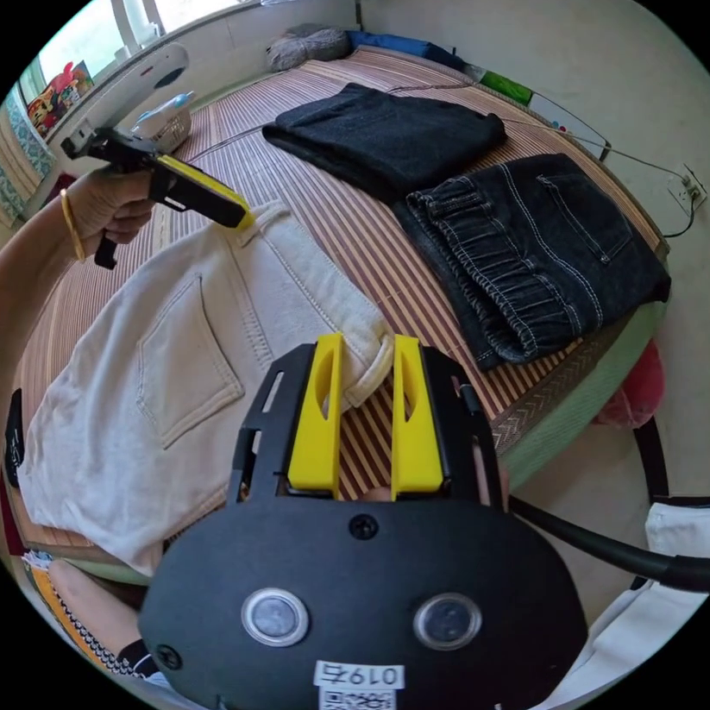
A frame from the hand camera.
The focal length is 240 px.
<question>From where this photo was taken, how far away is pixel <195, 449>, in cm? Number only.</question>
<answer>24.1</answer>
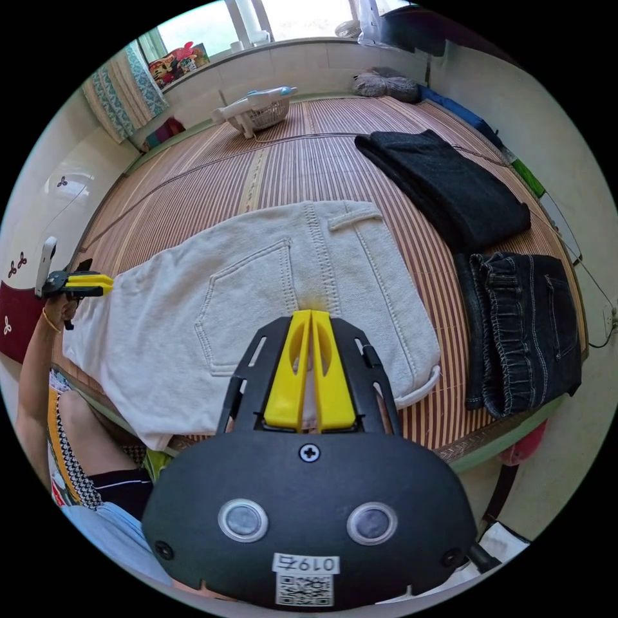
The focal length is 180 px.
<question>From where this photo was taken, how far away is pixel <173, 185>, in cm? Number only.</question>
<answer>49.0</answer>
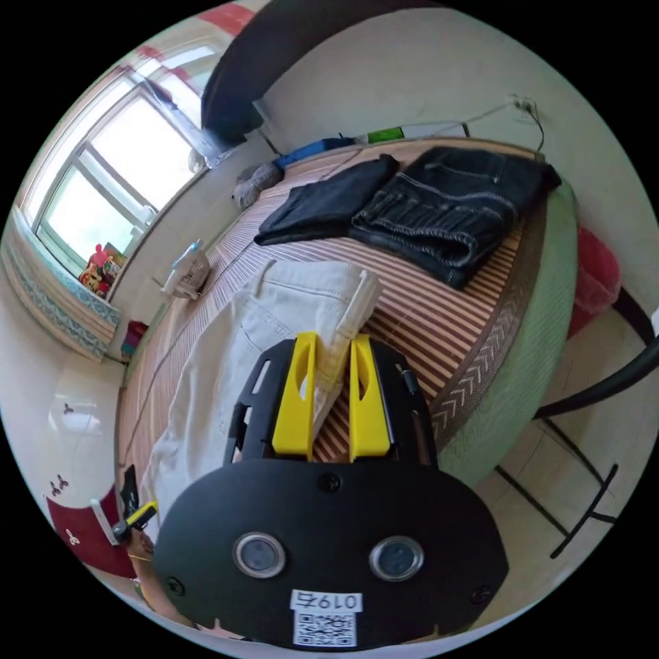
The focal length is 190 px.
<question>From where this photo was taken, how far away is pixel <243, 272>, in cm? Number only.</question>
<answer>61.9</answer>
